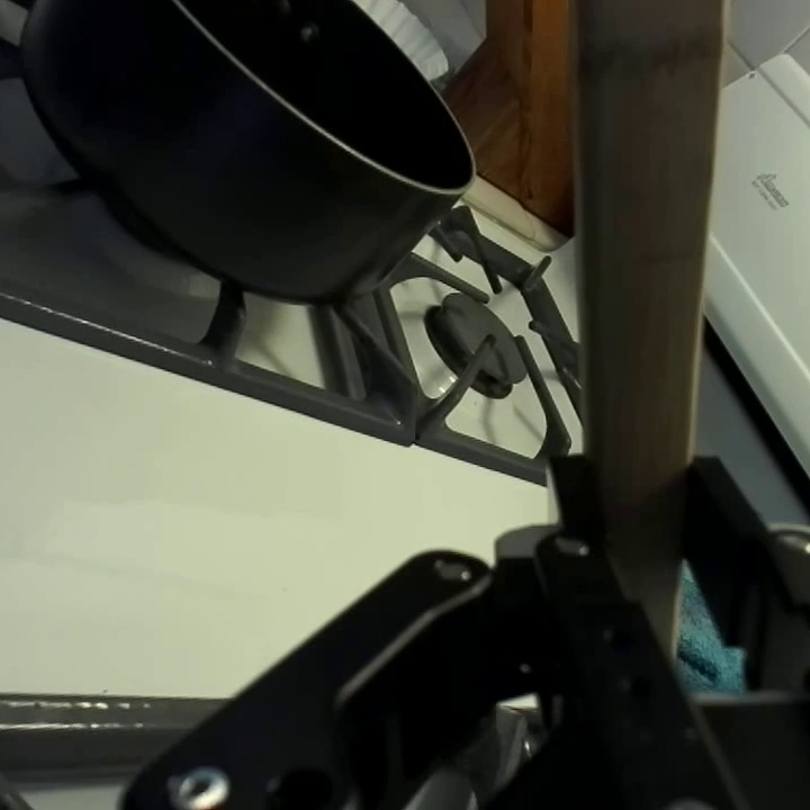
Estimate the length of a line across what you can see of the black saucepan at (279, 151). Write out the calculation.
True size: about 18.4 cm
Endpoints: (62, 151), (469, 151)
Size in the image = 469 - 62 = 407 px
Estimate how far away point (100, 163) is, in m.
0.31
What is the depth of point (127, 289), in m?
0.35
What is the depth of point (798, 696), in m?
0.10
